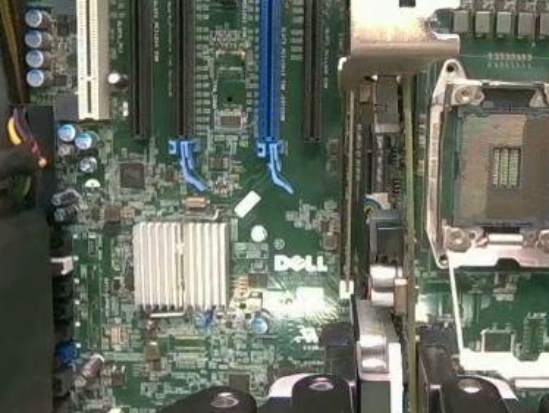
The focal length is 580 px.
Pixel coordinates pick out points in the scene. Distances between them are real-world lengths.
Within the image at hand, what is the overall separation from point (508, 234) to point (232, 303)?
0.141m

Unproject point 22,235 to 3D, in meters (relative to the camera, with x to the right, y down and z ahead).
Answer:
(-0.103, 0.012, 0.254)

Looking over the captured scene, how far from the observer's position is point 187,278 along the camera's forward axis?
0.291 m

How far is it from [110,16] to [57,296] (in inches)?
5.35

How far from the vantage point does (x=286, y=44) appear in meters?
0.272

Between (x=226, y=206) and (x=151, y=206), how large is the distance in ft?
0.119

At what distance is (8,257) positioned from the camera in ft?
0.797

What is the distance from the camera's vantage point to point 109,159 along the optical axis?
0.289 m

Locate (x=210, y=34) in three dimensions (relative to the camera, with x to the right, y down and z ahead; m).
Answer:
(-0.030, -0.082, 0.275)

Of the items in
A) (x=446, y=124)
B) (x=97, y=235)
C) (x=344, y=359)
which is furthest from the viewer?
(x=97, y=235)

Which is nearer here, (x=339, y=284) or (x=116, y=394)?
(x=339, y=284)

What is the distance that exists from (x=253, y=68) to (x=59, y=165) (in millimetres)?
104

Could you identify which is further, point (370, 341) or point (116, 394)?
point (116, 394)

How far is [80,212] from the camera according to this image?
11.61 inches

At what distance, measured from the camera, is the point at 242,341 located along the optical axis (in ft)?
0.981

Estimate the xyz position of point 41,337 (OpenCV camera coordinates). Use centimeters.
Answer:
(-10.1, 5.7, 27.3)

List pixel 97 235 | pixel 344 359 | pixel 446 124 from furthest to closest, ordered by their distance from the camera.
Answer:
pixel 97 235 → pixel 446 124 → pixel 344 359

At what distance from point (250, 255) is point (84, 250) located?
8.1 centimetres

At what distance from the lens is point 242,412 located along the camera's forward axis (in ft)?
0.328

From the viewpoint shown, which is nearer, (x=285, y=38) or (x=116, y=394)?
(x=285, y=38)

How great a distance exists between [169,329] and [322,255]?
8.5 cm

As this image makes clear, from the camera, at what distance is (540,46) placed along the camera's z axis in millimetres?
261

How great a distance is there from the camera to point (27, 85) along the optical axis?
0.284 meters
